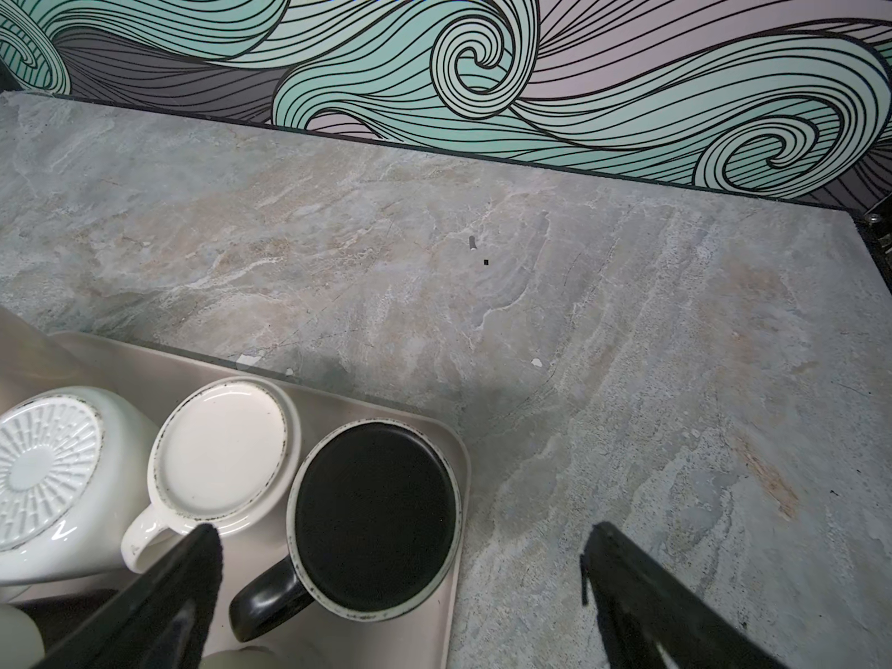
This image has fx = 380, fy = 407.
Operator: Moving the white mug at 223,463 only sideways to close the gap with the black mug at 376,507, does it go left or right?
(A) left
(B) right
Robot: (B) right
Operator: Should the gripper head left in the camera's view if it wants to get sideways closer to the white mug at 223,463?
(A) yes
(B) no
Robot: (A) yes
